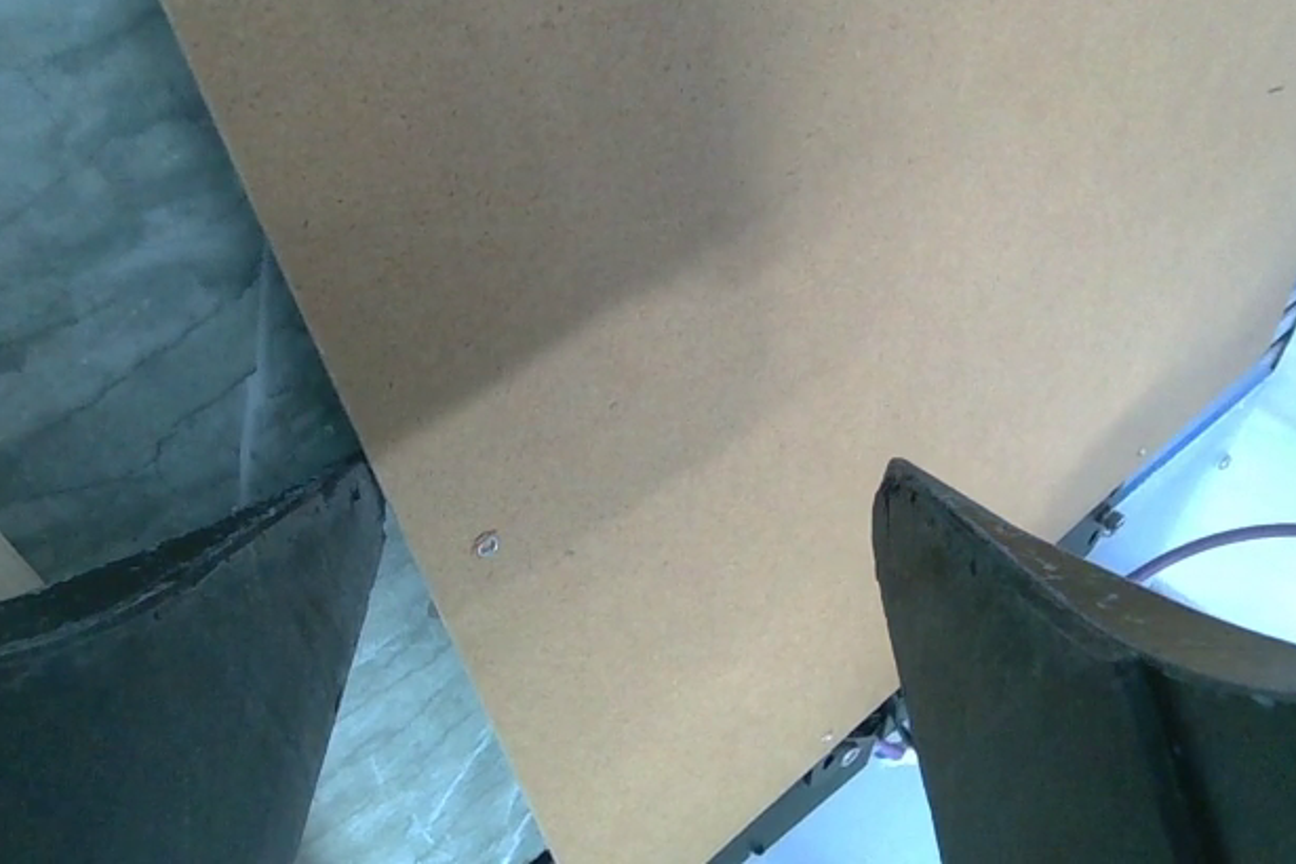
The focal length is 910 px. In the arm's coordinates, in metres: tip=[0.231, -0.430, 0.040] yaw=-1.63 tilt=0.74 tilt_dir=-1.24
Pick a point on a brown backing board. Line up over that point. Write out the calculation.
Brown backing board: at (789, 167)
Going straight down, the gripper lands at: (550, 408)
Error right in the image ≈ 0.054 m
Error up in the image ≈ 0.031 m
Image right, in the arm's axes = (cos(yaw), sin(yaw)) = (cos(-1.63), sin(-1.63)) = (-0.059, -0.998)
Image up, in the arm's axes = (-sin(yaw), cos(yaw)) = (0.998, -0.059)
Move = error right × image right + error up × image up = 0.054 × (-0.059, -0.998) + 0.031 × (0.998, -0.059) = (0.028, -0.056) m
New position = tip + move = (0.231, -0.430) + (0.028, -0.056) = (0.259, -0.486) m
Distance to move = √(0.028² + (-0.056)²) = 0.063 m
Already lined up (within 0.02 m)? 0.063 ≥ 0.02, so no
